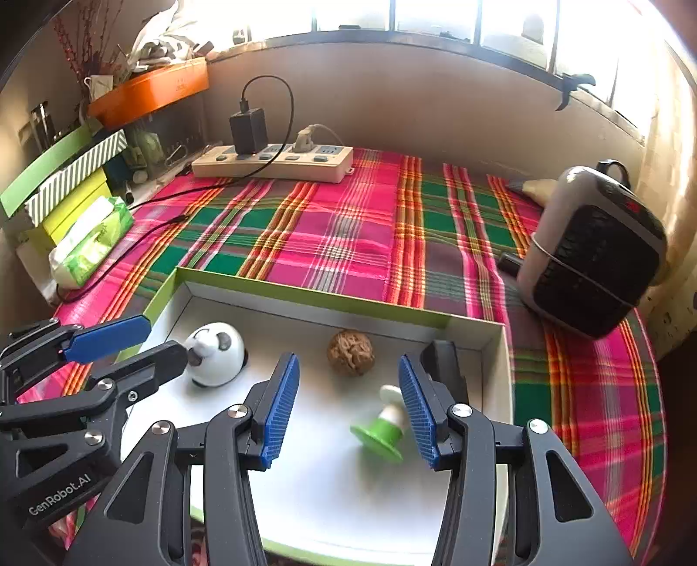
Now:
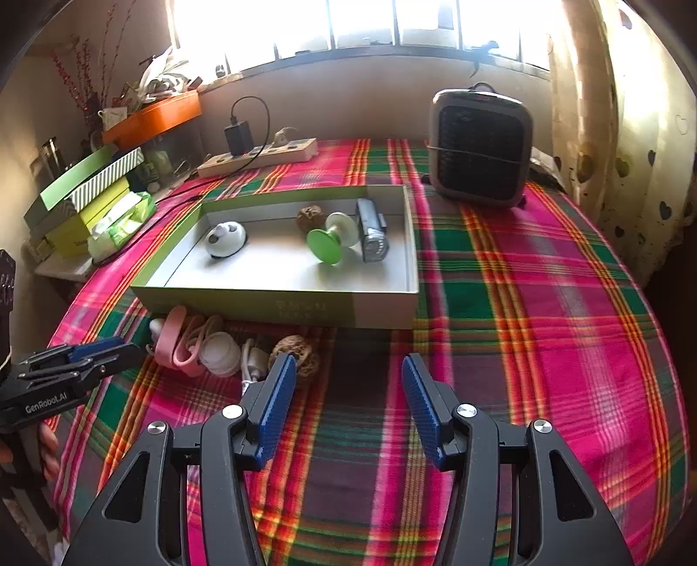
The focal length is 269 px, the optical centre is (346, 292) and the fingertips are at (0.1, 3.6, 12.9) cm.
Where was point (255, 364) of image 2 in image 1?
out of view
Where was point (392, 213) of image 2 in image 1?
[469, 348]
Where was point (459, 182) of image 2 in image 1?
[555, 302]
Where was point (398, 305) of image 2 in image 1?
out of view
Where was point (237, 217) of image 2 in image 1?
[233, 302]
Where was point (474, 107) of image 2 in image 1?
[618, 218]
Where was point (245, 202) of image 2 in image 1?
[247, 286]
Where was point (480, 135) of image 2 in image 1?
[606, 254]
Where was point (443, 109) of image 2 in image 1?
[581, 207]
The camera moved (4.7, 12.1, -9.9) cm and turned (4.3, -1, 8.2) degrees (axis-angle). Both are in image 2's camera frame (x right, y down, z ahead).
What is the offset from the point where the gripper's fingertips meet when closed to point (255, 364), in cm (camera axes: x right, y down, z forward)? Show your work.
In image 1: out of view, so can't triangulate
Estimated depth ≈ 15.3 cm
Right of the camera ≈ -5.5 cm
Down from the camera ≈ 4.4 cm
From the fingertips = (right, down, depth) - fingertips = (-5.5, 4.4, 15.3) - (0.1, 3.6, 12.9) = (-5.6, 0.8, 2.4) cm
Between the fingers? no
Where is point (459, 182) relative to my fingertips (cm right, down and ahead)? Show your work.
In image 1: (555, 302)
Lens distortion: too large to triangulate
Estimated depth ≈ 26.2 cm
Right of the camera ≈ 12.6 cm
Down from the camera ≈ -12.2 cm
From the fingertips = (right, down, depth) - fingertips = (12.6, -12.2, 26.2) - (0.1, 3.6, 12.9) = (12.5, -15.8, 13.3) cm
Between the fingers? no
